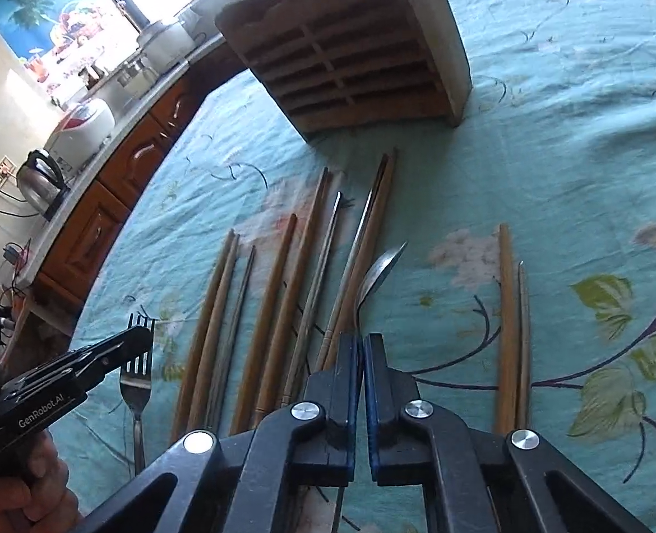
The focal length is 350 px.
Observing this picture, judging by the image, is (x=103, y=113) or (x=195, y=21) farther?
(x=195, y=21)

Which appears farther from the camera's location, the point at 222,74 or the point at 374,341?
the point at 222,74

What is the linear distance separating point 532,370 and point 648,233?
0.08 m

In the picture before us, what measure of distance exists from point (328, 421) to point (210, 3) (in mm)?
2140

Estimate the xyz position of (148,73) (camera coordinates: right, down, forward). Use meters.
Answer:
(-0.966, -0.990, 1.431)

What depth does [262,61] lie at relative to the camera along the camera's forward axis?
22.2 centimetres

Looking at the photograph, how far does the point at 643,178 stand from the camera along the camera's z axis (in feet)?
0.36

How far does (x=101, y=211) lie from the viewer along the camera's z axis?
3.069 feet

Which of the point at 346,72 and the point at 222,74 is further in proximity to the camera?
the point at 222,74

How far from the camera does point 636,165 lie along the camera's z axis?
11.6 centimetres

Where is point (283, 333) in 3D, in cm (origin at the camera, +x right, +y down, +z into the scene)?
(-2.3, 3.4, 17.5)

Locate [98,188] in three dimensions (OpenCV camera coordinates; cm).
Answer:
(-75.4, -24.4, 92.9)

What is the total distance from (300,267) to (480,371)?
114mm

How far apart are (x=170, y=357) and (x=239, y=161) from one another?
0.673 feet

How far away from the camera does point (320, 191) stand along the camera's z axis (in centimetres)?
22.8

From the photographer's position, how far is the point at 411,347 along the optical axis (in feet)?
0.45

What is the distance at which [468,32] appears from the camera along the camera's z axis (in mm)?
267

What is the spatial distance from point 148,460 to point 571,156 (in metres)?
0.31

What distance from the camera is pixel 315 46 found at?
0.632 ft

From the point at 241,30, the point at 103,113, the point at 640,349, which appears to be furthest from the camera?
the point at 103,113

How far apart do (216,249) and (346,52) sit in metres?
0.17

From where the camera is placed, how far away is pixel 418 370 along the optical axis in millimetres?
131

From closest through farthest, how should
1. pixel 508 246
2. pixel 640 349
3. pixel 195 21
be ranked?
pixel 640 349 < pixel 508 246 < pixel 195 21
